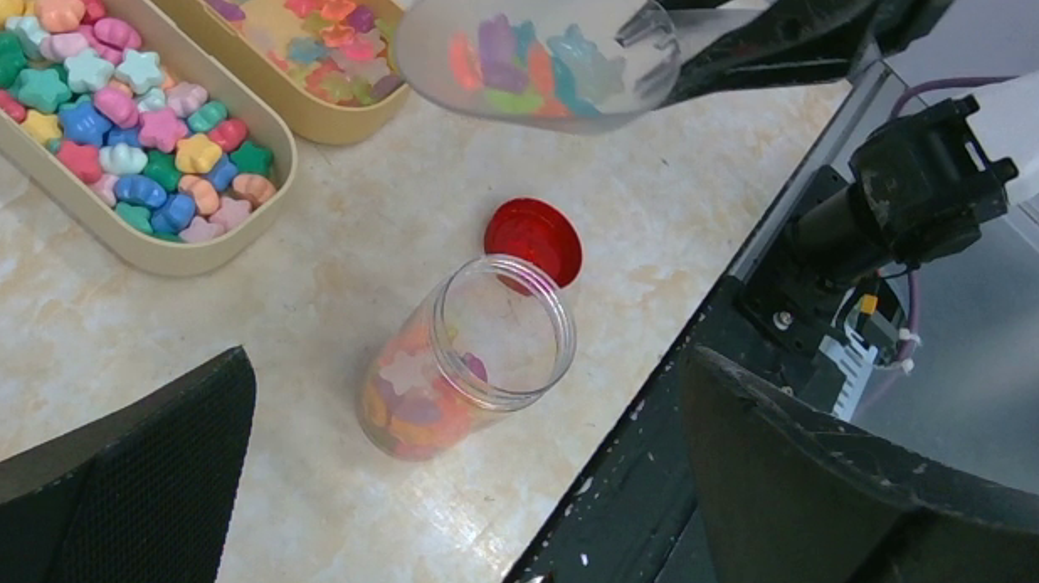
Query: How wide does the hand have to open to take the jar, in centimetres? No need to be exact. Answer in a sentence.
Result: The real-world width of the jar is close to 6 centimetres.
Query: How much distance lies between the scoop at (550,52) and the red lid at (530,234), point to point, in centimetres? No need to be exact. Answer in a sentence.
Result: The direct distance between the scoop at (550,52) and the red lid at (530,234) works out to 22 centimetres.
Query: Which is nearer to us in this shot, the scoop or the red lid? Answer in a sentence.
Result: Between the red lid and the scoop, the nearer to the camera turns out to be the scoop.
